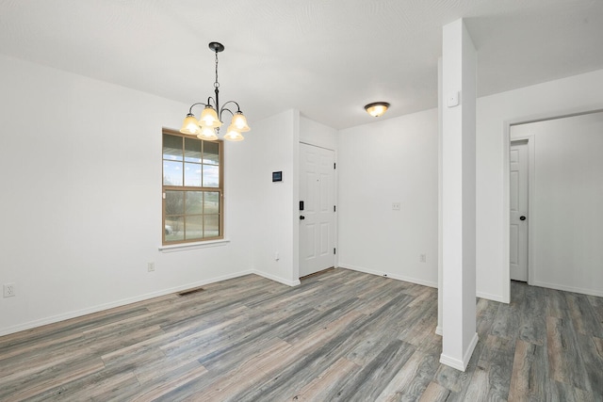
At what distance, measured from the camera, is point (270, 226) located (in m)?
4.13

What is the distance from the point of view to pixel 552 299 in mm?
3178

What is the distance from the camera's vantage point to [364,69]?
104 inches

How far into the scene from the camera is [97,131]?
2.91 metres

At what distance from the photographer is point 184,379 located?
1.80 m

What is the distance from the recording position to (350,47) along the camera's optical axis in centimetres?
228

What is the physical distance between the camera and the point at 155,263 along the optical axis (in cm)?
332

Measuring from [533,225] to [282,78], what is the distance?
4.05 metres

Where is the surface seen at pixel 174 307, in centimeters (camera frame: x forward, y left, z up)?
(301, 148, -124)

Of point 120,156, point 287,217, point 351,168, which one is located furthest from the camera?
point 351,168

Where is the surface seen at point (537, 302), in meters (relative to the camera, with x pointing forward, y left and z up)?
(3.09, -2.82, -1.22)

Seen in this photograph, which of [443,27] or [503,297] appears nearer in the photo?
[443,27]

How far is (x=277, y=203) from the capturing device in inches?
158

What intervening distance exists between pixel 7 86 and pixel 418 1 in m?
3.63

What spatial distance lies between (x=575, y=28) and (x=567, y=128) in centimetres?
209

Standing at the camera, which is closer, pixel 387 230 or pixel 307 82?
pixel 307 82

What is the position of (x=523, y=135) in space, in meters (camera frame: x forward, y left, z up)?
(3.79, -3.25, 0.97)

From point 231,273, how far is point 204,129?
2617 mm

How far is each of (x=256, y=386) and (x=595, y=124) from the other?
4882mm

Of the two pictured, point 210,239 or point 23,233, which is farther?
point 210,239

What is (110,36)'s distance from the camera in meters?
2.12

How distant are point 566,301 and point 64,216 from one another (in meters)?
5.77

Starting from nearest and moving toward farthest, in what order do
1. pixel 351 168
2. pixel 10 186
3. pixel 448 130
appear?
pixel 448 130, pixel 10 186, pixel 351 168
